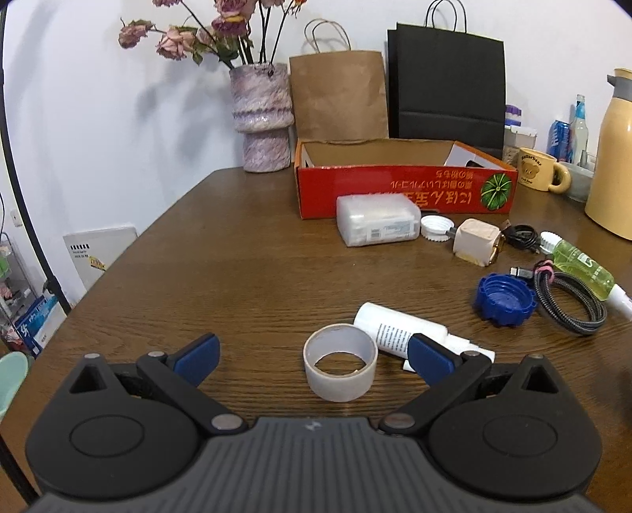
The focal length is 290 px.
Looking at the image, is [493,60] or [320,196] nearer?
[320,196]

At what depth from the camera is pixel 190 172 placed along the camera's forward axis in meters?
0.732

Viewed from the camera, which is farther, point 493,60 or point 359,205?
point 493,60

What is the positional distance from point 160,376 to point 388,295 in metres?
0.202

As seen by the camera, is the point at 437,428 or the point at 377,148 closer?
the point at 437,428

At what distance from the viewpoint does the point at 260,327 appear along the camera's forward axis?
0.731 ft

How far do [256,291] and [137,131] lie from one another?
0.724 metres

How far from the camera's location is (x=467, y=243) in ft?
0.898

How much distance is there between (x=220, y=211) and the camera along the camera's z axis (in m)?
0.438

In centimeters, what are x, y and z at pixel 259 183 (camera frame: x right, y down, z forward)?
(-10.5, -15.2, 54.0)

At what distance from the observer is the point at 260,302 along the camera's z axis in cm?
24.9

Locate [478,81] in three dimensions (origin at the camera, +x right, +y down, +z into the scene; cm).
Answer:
(34.5, -38.5, 46.2)

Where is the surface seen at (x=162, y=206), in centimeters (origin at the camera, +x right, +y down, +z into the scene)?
(-45.9, -17.1, 79.2)

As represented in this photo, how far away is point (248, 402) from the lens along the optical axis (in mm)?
166

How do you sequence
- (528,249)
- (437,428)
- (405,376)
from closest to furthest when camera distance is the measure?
1. (437,428)
2. (405,376)
3. (528,249)

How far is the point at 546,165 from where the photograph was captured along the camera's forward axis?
0.457 meters

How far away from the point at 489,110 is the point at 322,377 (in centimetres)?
63.8

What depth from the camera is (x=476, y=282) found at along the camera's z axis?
0.251 m

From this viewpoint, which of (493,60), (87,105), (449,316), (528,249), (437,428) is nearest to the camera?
(437,428)

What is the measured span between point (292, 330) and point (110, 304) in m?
0.200

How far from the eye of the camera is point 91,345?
0.203 m

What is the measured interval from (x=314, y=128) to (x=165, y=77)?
43.4 centimetres

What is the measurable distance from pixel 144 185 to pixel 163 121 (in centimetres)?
20.9
